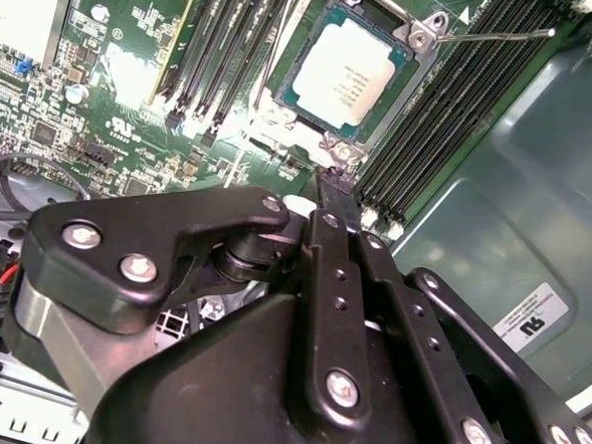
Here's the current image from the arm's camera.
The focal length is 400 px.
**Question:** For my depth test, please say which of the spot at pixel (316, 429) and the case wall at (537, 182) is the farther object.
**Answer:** case wall at (537, 182)

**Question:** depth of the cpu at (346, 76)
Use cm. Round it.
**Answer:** 21

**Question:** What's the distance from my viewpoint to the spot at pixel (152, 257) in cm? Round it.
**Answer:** 8

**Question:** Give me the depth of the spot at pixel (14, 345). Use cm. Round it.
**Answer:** 8

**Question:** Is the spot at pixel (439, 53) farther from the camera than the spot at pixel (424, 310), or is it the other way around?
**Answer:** spot at pixel (439, 53)

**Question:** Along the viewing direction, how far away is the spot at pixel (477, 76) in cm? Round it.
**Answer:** 21

